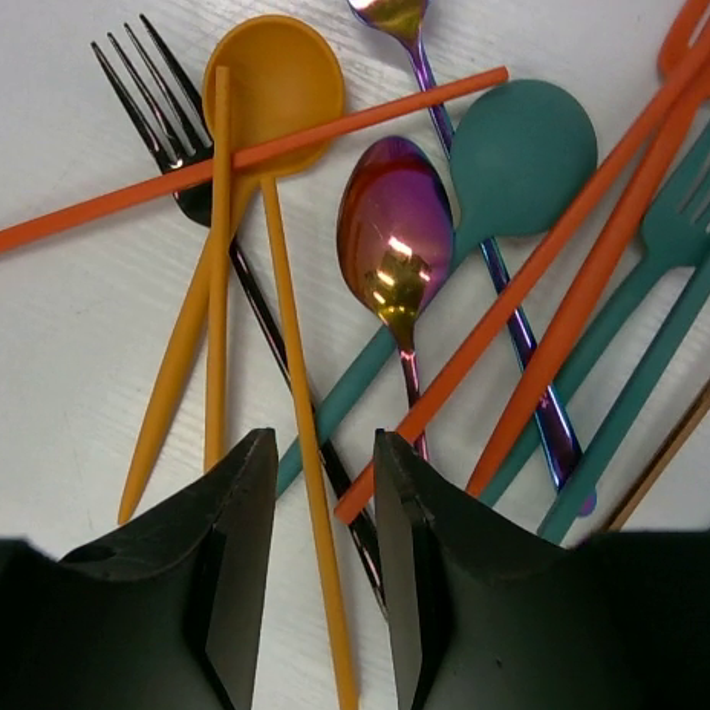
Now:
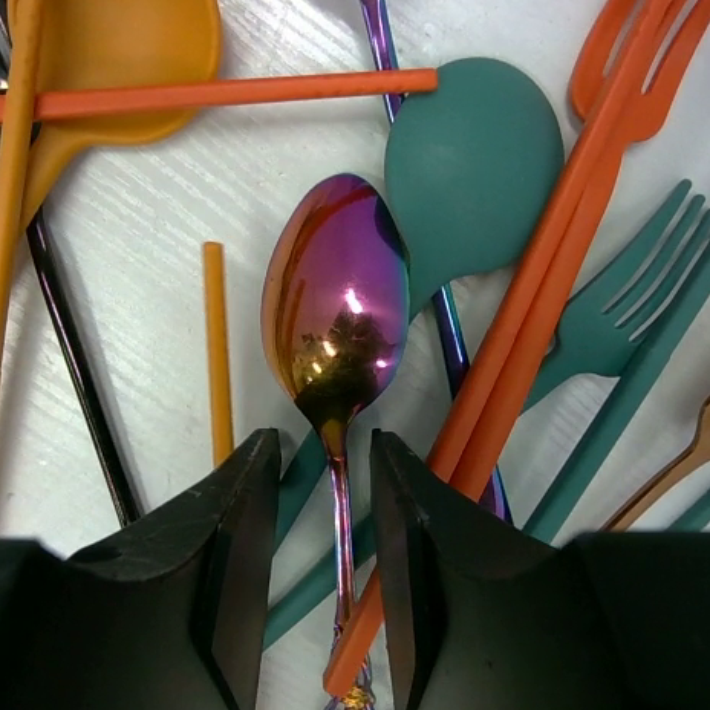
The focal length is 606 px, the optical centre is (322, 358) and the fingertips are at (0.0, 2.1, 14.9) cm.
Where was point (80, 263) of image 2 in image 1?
[267, 268]
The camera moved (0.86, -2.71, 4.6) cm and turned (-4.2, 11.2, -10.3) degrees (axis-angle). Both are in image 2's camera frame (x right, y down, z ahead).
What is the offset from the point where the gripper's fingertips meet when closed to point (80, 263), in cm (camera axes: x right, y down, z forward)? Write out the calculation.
Match in image 1: (267, 268)
Lens distortion: small
Without the rotation = (267, 268) rotated by (4.2, -11.2, 10.3) degrees = (165, 198)
Parallax in x = 165 - 80 = 85 px
Pixels from centre = 165 - 322 = -157 px
Depth = (focal length * move right - pixels from centre * move ahead) / parallax = (606 * 0.86 - (-157) * 4.6) / 85 = (521.16 - (-722.2)) / 85 = 1243.36 / 85 = 14.6 cm
Right of the camera = (x - centre x) * depth / focal length = (80 - 322) * 14.6 / 606 = -5.8 cm
Down from the camera = (y - centre y) * depth / focal length = (263 - 358) * 14.6 / 606 = -2.3 cm
From the fingertips = (right, down, depth) - fingertips = (-5.8, -2.3, 14.6) - (0.0, 2.1, 14.9) = (-5.8, -4.4, -0.3) cm
Between the fingers? no
